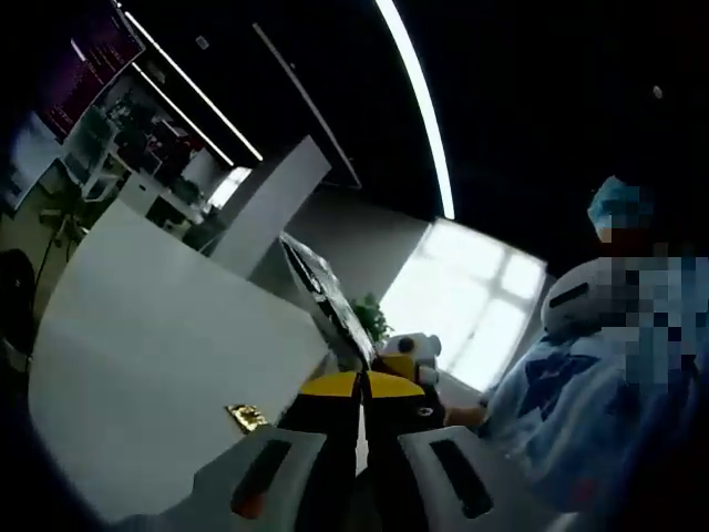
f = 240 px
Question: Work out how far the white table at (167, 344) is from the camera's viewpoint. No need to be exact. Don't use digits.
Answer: twenty-nine centimetres

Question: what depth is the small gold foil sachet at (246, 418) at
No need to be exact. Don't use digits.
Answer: twenty-eight centimetres

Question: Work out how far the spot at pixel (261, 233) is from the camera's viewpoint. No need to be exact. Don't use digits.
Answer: three hundred two centimetres

